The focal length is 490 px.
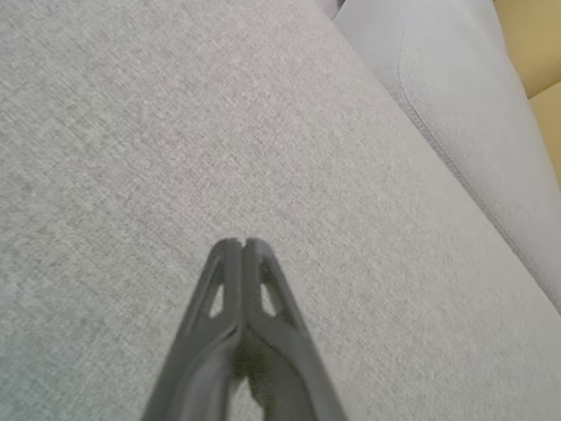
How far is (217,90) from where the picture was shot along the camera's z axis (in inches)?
8.18

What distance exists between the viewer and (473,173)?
2.117 ft

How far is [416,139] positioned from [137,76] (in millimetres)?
272

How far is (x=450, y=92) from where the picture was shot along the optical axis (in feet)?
2.236

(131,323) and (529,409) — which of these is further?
(529,409)

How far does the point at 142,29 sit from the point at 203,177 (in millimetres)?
67

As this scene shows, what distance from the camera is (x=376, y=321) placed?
21.9 cm

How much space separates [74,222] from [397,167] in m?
0.228

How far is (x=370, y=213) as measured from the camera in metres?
0.257

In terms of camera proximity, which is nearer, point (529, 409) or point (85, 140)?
point (85, 140)

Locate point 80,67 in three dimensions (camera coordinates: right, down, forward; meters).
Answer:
(-0.068, -0.049, 0.159)

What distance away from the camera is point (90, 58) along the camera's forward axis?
163mm

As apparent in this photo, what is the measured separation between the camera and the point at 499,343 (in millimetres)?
307

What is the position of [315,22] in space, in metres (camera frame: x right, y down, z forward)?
(0.024, -0.133, 0.347)

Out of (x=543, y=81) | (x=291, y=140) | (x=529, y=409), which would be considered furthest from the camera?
(x=543, y=81)

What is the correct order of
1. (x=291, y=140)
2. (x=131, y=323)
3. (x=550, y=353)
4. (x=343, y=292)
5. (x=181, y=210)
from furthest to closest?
(x=550, y=353) > (x=291, y=140) > (x=343, y=292) > (x=181, y=210) > (x=131, y=323)

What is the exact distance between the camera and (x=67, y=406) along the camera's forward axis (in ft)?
0.380

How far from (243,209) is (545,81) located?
175.8cm

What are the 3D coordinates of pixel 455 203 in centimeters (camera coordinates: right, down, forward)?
(13.1, -0.6, 37.6)

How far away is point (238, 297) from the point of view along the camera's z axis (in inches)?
3.26

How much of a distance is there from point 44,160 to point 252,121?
4.00 inches

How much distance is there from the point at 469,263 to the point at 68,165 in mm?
274
